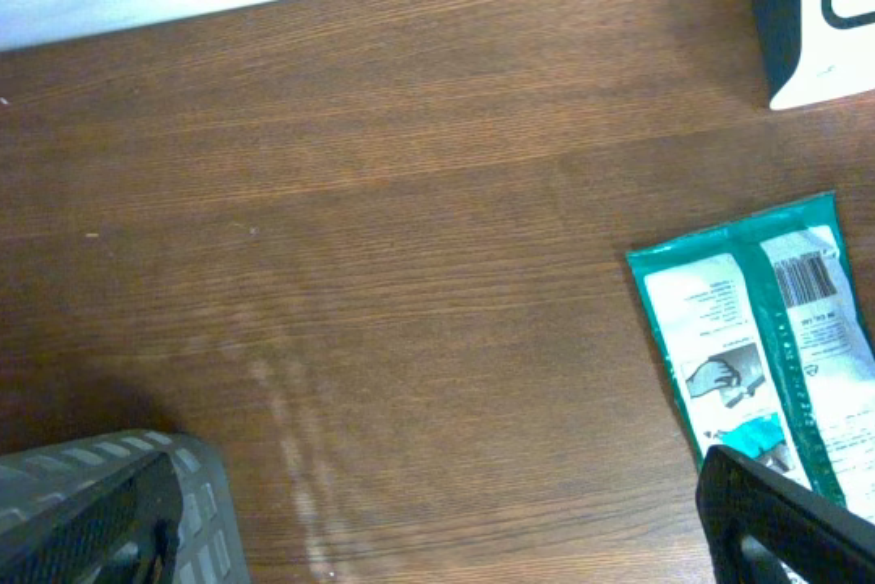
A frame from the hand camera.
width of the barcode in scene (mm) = 35
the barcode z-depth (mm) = 348
